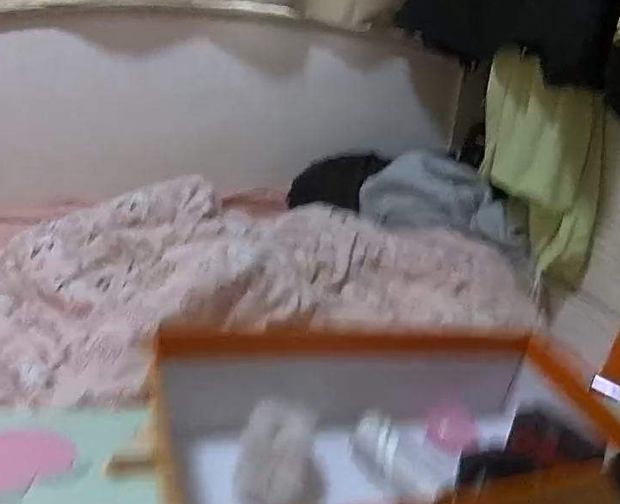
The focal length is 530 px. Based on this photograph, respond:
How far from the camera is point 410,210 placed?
127.7cm

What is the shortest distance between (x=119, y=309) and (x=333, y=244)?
56.3 centimetres

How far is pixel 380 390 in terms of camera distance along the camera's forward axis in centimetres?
30.0

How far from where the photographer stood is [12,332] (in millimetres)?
655

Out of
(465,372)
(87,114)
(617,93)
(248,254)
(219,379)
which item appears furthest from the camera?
(87,114)

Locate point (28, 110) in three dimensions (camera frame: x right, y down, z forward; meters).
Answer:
(-0.712, -0.411, 1.203)

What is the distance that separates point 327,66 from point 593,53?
76.8cm

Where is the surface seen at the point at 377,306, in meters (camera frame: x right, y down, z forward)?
(0.121, 0.095, 0.932)

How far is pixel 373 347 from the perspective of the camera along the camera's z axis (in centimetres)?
29.0

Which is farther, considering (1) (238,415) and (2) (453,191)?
(2) (453,191)

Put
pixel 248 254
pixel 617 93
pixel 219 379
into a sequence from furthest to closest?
pixel 617 93 → pixel 248 254 → pixel 219 379

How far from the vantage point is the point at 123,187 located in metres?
1.352

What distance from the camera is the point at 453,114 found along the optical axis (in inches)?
60.82

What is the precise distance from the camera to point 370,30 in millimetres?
1387

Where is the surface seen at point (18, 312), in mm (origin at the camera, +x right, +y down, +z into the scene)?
(-449, 70, 723)

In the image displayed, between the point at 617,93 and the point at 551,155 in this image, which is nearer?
the point at 617,93

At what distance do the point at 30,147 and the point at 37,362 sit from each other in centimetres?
85.9

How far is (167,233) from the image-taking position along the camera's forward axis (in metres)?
1.024

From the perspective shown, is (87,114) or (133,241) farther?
(87,114)

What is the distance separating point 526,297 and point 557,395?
33.34 inches

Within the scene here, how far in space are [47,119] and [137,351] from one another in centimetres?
99.0

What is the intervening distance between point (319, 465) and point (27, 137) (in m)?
1.286

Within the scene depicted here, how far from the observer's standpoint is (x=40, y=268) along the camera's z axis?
0.829 meters
